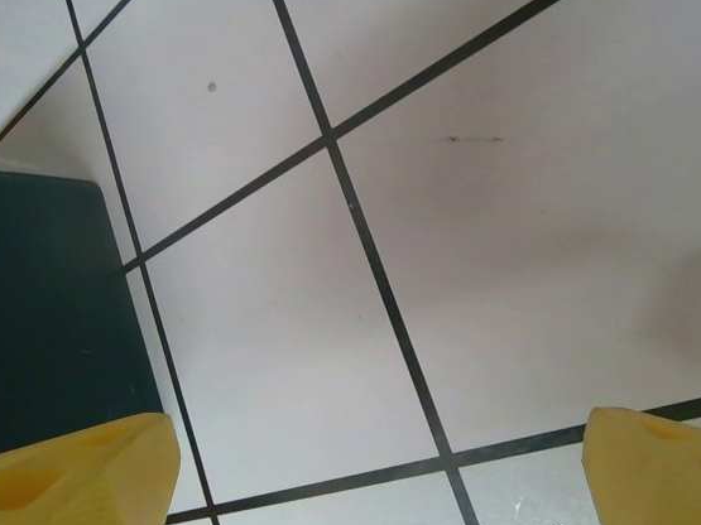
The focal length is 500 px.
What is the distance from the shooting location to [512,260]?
4.93 inches

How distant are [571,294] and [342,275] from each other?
0.065 meters

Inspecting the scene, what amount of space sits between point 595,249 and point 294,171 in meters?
0.092

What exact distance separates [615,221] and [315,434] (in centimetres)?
10.8

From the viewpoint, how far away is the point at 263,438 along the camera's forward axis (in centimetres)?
17.2

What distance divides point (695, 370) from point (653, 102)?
60mm

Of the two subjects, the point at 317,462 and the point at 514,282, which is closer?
the point at 514,282

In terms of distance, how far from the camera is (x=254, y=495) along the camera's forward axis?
17.5 cm

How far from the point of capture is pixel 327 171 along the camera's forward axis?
154mm

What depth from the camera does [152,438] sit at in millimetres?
87

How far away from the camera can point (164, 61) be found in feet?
0.628

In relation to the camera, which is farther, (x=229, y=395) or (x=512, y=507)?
(x=229, y=395)

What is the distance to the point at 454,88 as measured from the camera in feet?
0.431

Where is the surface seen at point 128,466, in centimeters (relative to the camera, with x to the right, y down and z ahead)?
(-3.5, 3.2, 8.0)

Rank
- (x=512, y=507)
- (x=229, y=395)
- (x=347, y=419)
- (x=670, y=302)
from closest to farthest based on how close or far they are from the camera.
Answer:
(x=670, y=302) < (x=512, y=507) < (x=347, y=419) < (x=229, y=395)

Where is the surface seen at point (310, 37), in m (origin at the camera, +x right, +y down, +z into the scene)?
(-0.013, -0.071, 0.155)

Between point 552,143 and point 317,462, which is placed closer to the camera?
point 552,143

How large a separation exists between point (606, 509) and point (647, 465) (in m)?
0.018

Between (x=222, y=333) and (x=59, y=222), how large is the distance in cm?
7.9

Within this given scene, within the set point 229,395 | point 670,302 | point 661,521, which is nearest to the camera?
point 661,521

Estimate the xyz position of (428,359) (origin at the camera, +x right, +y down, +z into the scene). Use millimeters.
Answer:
(22, 27, 138)

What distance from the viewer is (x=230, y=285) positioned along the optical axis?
17.7cm

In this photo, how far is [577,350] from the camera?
0.118m
